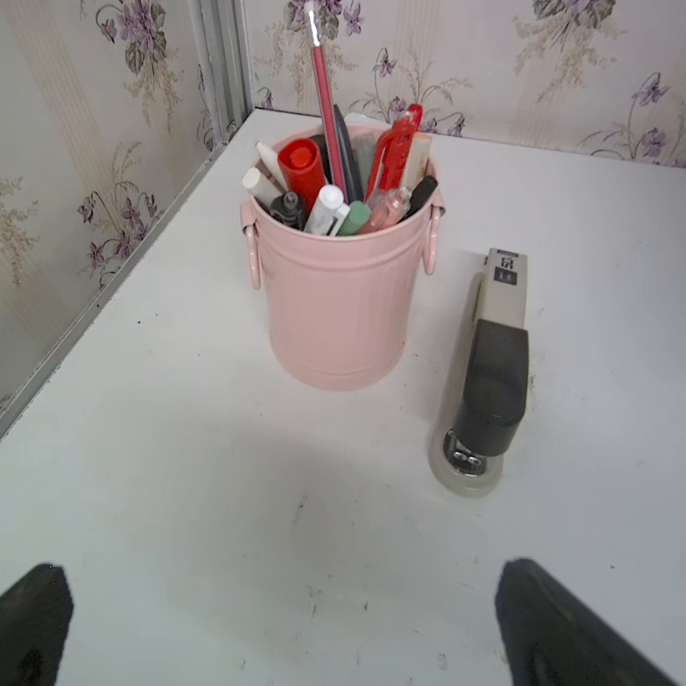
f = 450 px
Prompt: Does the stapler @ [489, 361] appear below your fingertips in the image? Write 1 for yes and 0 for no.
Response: 0.

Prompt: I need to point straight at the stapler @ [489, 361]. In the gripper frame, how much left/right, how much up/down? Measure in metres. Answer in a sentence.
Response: The in-plane displacement from the gripper axis to the stapler @ [489, 361] amounts to 0.100 m to the right and 0.025 m down.

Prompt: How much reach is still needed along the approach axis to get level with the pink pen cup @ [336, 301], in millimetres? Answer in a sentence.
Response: The approach-axis offset between the TCP and the pink pen cup @ [336, 301] is 142 mm.

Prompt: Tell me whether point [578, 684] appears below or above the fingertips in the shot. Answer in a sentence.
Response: Point [578, 684] appears below the fingertips in the shot.

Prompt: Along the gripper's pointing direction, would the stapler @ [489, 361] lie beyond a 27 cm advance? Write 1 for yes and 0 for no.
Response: 0

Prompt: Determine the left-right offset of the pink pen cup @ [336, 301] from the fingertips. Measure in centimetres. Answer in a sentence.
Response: Seen from the wrist camera, the pink pen cup @ [336, 301] is offset from the fingertips by 2.4 cm to the right.

